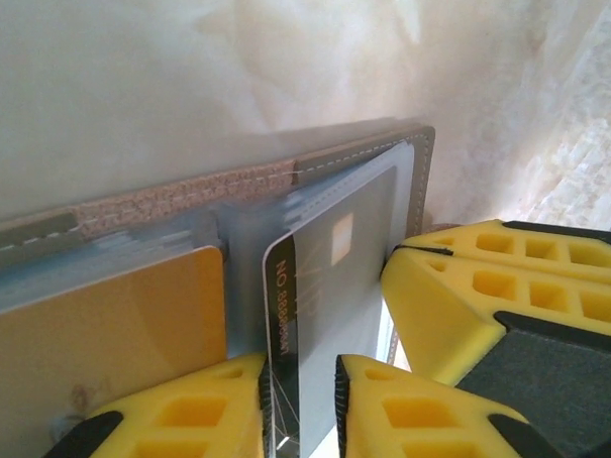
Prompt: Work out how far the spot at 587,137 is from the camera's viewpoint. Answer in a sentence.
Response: Measured from the camera, the spot at 587,137 is 9.8 in away.

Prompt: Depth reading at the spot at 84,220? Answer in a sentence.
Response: The distance between the lens and the spot at 84,220 is 2.6 in.

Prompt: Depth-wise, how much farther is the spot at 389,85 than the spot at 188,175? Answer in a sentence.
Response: The additional distance from the camera to the spot at 389,85, beyond the spot at 188,175, is 1.1 in.

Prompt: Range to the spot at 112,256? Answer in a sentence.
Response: The estimated depth of the spot at 112,256 from the camera is 2.5 in.

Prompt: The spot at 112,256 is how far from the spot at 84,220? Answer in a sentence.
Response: Going straight from the spot at 84,220 to the spot at 112,256 covers 0.3 in.

